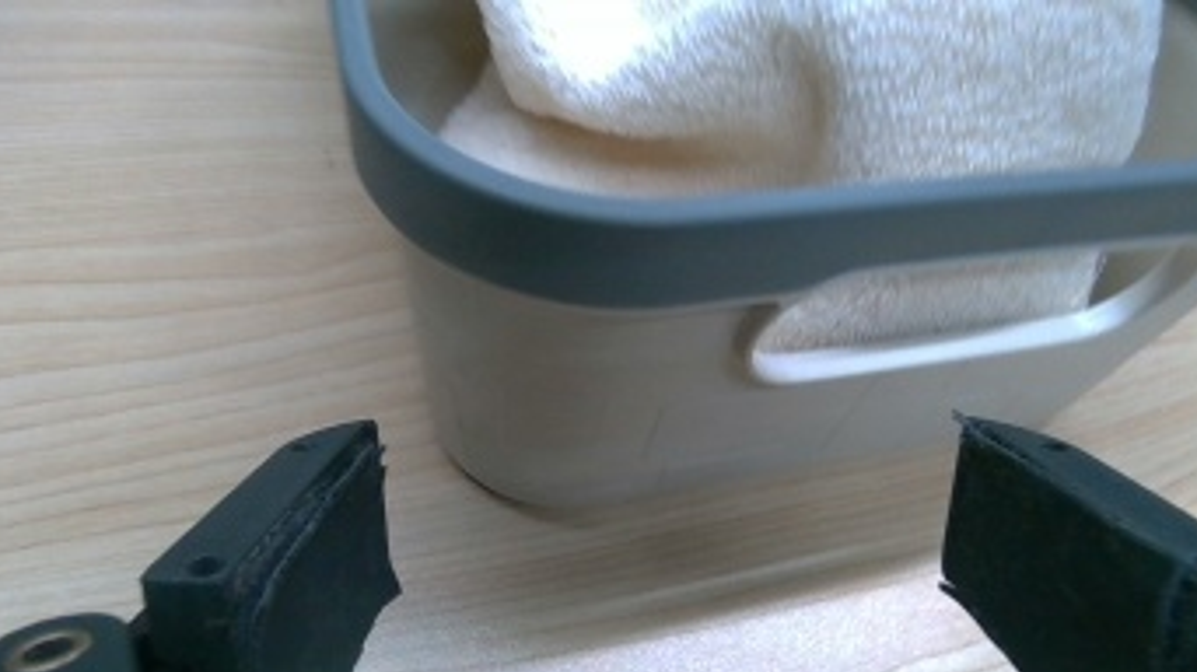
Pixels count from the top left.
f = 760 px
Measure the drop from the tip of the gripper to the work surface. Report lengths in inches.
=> The drop is 2.1 inches.
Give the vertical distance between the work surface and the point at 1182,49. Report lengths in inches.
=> Its height is 2.9 inches.
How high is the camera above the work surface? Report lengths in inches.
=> It's 5.8 inches up.
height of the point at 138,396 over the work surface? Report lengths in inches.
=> Its height is 0.0 inches.
